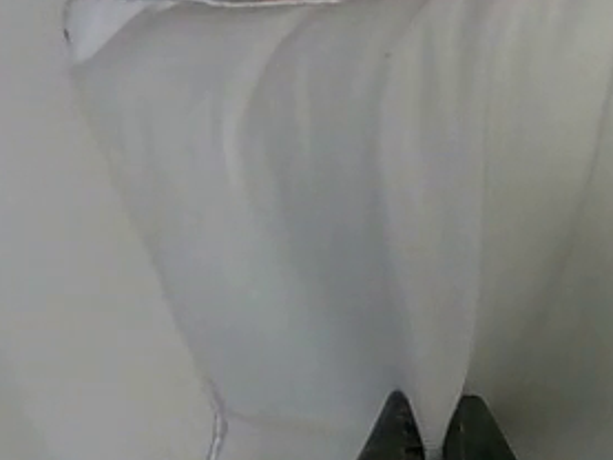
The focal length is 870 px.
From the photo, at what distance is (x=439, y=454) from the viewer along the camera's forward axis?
12.6cm

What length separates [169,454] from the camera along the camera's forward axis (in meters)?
0.318

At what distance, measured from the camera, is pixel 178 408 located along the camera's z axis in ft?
1.049

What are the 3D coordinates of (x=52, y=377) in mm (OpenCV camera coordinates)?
(-95, 56, 344)

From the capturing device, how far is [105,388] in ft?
1.096

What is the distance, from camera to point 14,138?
1.228 ft

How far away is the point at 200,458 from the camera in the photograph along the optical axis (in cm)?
31.2

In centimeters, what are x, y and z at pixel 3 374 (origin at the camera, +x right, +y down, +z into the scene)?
(-11.5, 5.6, 35.3)

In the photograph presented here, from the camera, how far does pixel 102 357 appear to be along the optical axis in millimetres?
337

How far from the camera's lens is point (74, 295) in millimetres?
348

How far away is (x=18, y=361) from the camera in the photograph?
351 mm
